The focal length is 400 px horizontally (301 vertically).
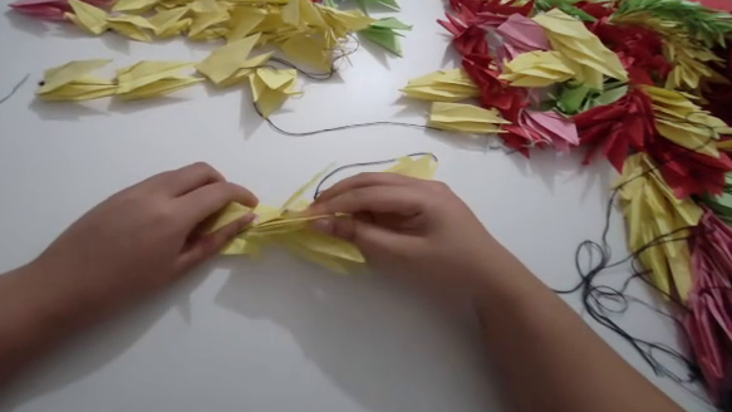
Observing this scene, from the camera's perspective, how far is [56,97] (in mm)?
262

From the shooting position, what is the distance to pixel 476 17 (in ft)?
1.32

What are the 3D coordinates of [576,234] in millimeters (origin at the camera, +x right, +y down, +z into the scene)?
(158, 23, 347)

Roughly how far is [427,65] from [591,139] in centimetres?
17.4

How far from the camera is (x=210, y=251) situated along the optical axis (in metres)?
0.24

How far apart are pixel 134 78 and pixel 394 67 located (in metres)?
0.24

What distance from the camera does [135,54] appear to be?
30.7 centimetres

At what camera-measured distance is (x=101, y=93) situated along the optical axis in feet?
0.89

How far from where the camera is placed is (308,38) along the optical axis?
360 millimetres

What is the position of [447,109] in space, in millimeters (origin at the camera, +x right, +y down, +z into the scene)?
(72, -111, 346)

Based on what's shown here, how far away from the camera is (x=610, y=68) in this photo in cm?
37.7

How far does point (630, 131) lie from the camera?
35.9 cm

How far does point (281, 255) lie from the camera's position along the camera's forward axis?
10.72 inches

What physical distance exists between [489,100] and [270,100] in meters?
0.20

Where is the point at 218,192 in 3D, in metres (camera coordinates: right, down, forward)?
(-0.085, -0.009, 0.228)

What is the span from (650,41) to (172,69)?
1.624ft
